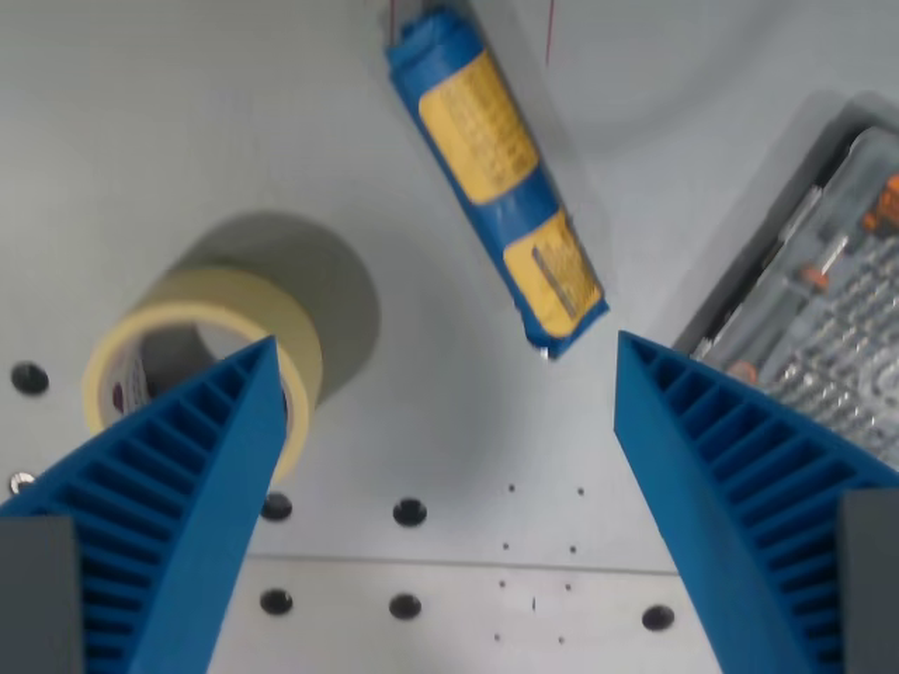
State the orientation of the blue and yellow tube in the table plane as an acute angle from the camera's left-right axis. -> 62 deg
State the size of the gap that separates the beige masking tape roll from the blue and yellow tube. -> 8.7cm
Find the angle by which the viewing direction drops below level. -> 67 deg
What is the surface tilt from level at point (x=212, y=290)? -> 89 deg
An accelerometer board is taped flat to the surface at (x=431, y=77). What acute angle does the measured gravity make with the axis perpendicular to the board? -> 17 deg
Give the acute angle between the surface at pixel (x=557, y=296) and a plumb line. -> 84 deg
